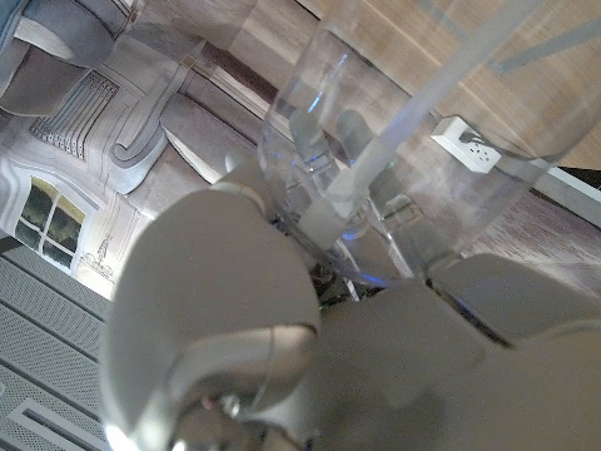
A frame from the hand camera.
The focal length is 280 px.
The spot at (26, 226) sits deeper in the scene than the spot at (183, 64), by 0.09 m.
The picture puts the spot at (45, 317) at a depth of 1.24 m.
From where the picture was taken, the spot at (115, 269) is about 0.68 m away.
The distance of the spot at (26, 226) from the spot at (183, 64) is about 0.57 m.
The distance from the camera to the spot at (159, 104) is 0.59 m.
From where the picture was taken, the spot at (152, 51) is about 0.61 m away.
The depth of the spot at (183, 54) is 0.60 m.
